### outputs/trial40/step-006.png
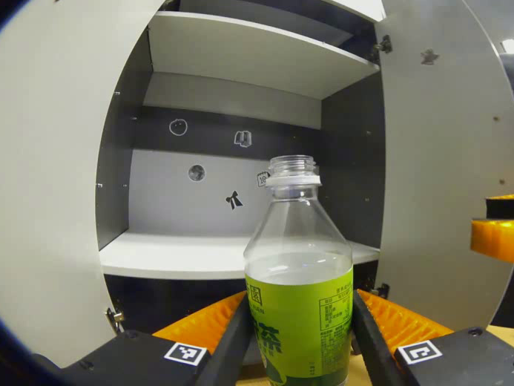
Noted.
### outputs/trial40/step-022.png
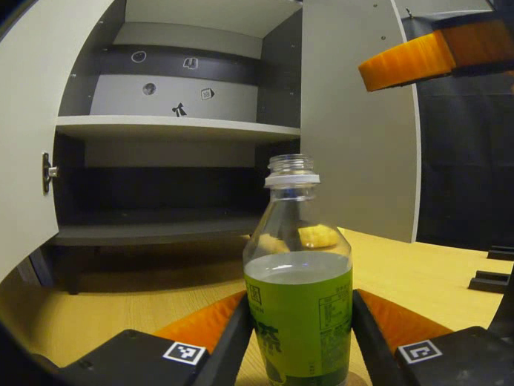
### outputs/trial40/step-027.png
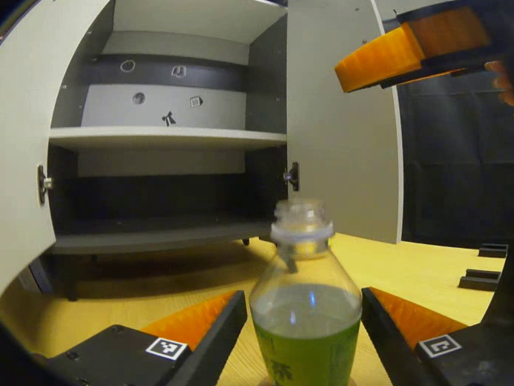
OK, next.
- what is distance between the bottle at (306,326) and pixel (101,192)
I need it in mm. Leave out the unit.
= 654
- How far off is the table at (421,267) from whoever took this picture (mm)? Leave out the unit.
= 428
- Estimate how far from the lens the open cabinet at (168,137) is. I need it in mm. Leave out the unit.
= 403
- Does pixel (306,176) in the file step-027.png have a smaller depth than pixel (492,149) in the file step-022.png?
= yes
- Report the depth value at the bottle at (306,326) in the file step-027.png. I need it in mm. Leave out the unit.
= 99
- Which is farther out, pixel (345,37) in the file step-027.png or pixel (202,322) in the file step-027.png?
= pixel (345,37) in the file step-027.png
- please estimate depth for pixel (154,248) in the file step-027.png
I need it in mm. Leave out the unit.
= 386
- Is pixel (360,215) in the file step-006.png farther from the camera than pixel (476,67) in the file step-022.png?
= yes
